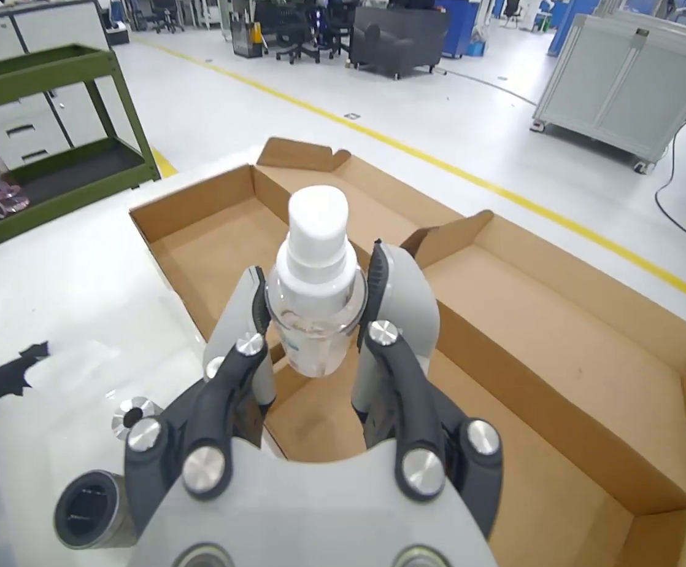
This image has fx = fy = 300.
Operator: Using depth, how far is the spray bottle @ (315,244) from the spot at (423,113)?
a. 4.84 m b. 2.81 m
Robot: b.
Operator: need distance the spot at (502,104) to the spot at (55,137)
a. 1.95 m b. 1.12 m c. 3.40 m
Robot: c.
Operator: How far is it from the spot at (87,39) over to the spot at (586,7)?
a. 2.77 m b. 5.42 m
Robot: b.
